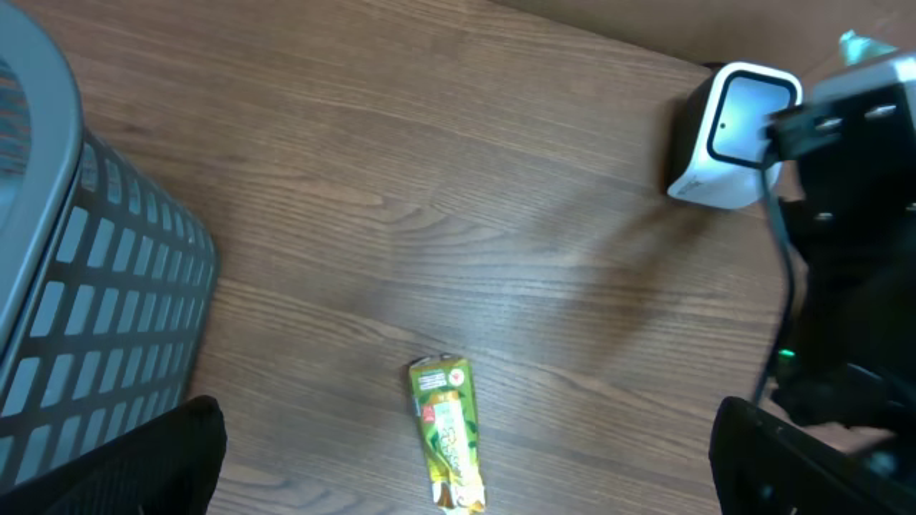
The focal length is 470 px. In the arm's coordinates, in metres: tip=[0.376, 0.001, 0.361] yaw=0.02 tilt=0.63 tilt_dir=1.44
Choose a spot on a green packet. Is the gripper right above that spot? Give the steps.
Green packet: pixel (440, 372)
Spot straight below the gripper: (418, 356)
Gap right in the picture: about 0.019 m
Gap up in the picture: about -0.012 m
Picture right, in the arm's axes = (cos(yaw), sin(yaw)) = (cos(0.02), sin(0.02)) = (1.000, 0.020)
Picture up, in the arm's axes = (-sin(yaw), cos(yaw)) = (-0.020, 1.000)
Move = gap right * picture right + gap up * picture up = 0.019 * (1.000, 0.020) + (-0.012) * (-0.020, 1.000) = (0.019, -0.012) m
New position = tip + move = (0.376, 0.001) + (0.019, -0.012) = (0.395, -0.011) m
Distance to move = sqrt(0.019^2 + (-0.012)^2) = 0.022 m
Lined up (within 0.02 m)? 0.022 >= 0.02, so no
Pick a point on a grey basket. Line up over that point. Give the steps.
Grey basket: pixel (109, 262)
Spot straight below the gripper: (418, 356)
Gap right in the picture: about -0.175 m
Gap up in the picture: about 0.057 m
Picture right, in the arm's axes = (cos(yaw), sin(yaw)) = (cos(0.02), sin(0.02)) = (1.000, 0.020)
Picture up, in the arm's axes = (-sin(yaw), cos(yaw)) = (-0.020, 1.000)
Move = gap right * picture right + gap up * picture up = -0.175 * (1.000, 0.020) + 0.057 * (-0.020, 1.000) = (-0.176, 0.054) m
New position = tip + move = (0.376, 0.001) + (-0.176, 0.054) = (0.200, 0.055) m
Distance to move = sqrt((-0.176)^2 + 0.054^2) = 0.184 m
Already lined up (within 0.02 m)? 0.184 >= 0.02, so no
